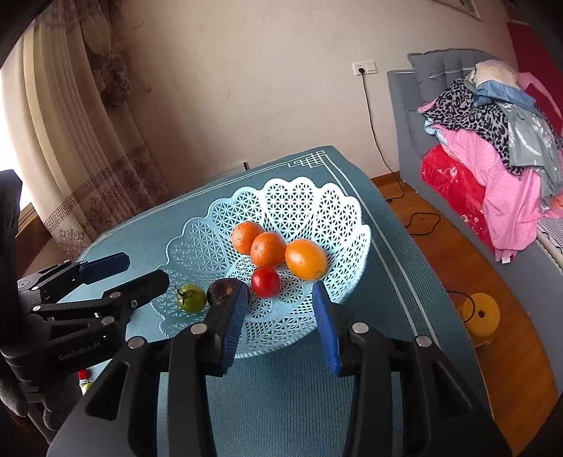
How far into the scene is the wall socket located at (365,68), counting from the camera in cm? 103.9 centimeters.
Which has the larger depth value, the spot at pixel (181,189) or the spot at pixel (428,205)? The spot at pixel (181,189).
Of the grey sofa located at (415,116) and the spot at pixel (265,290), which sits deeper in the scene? The grey sofa located at (415,116).
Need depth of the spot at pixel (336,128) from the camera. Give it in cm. 129.3 centimeters.
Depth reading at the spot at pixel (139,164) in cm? 113.2 centimeters.
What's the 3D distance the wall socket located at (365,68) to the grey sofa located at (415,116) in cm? 45.8 centimeters.
